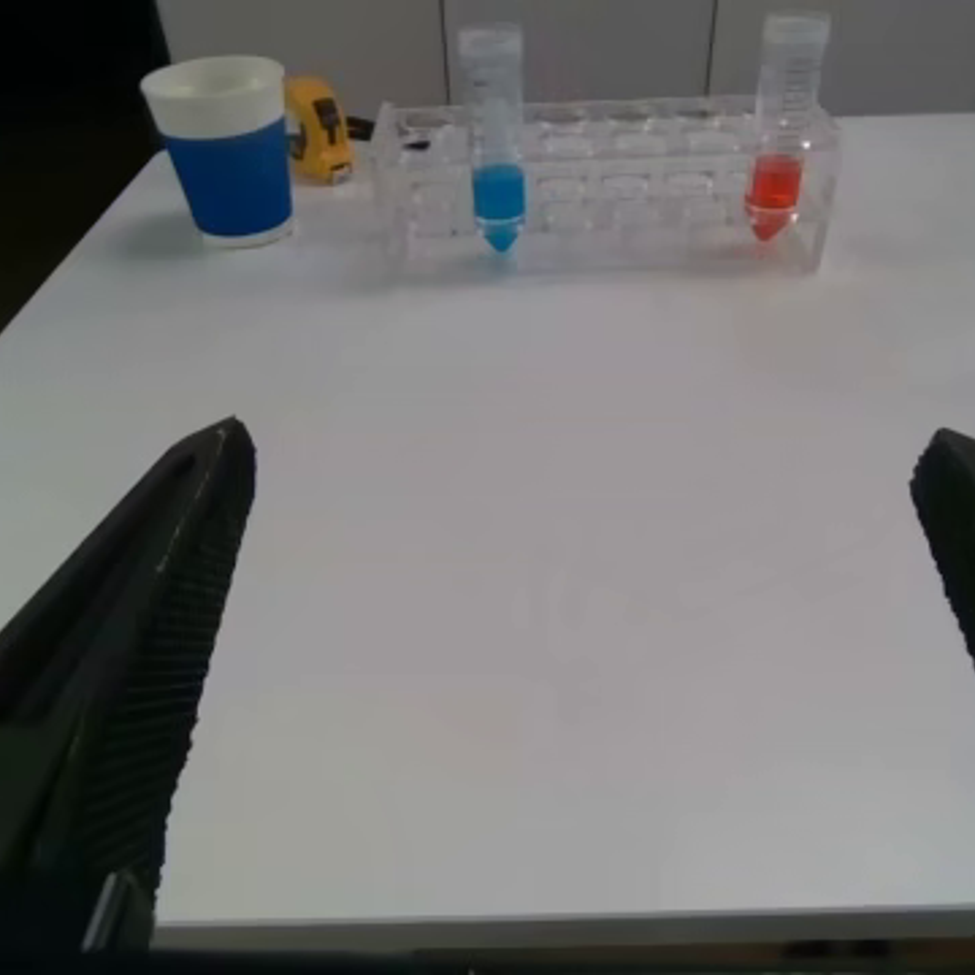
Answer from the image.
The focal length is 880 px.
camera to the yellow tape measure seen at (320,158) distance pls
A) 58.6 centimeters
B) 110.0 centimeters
A)
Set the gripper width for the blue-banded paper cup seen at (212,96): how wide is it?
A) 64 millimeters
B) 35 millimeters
A)
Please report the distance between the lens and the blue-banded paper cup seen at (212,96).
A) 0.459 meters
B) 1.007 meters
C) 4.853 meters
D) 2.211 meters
A)
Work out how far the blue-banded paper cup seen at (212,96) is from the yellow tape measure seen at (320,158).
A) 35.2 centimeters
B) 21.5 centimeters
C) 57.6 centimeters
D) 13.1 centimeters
D)
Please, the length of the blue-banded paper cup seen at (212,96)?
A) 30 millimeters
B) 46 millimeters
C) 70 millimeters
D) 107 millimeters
D)
